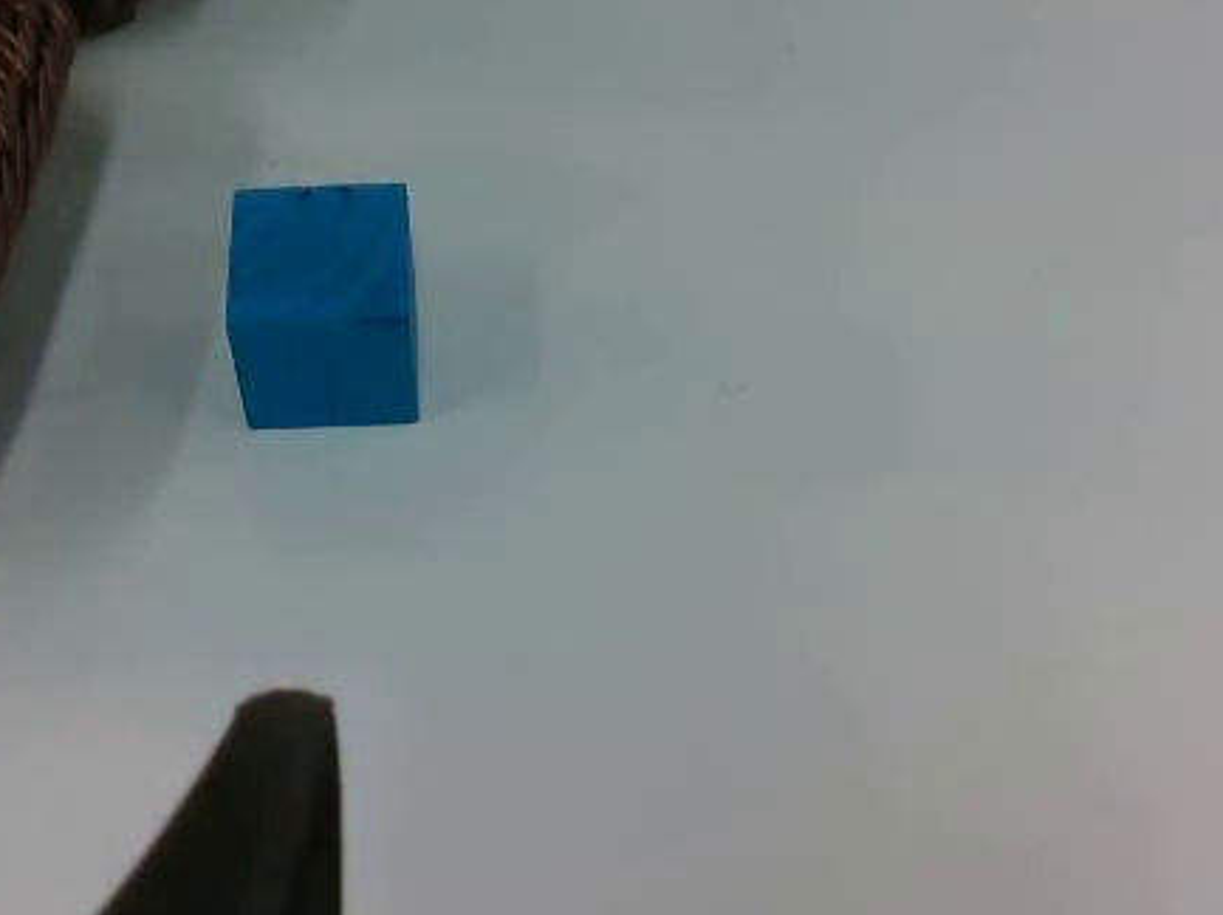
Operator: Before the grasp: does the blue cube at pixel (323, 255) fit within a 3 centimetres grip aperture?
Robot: no
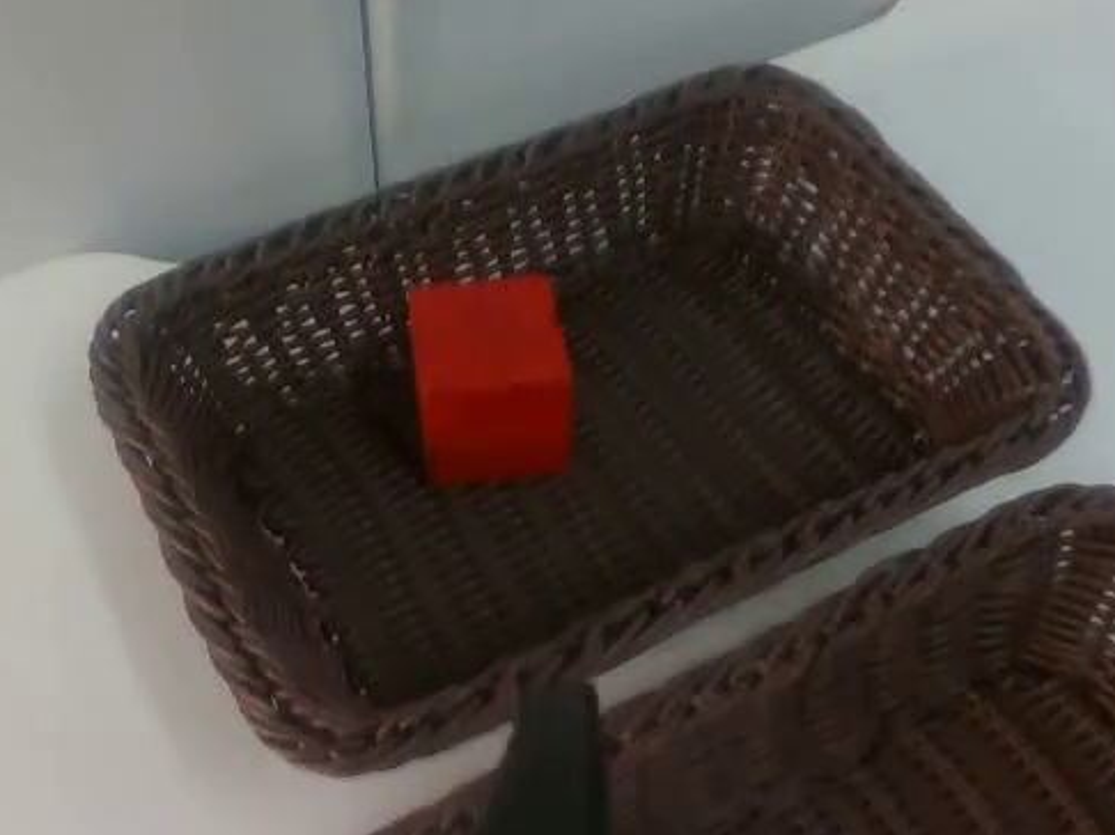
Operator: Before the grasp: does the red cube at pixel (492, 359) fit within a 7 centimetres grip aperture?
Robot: yes
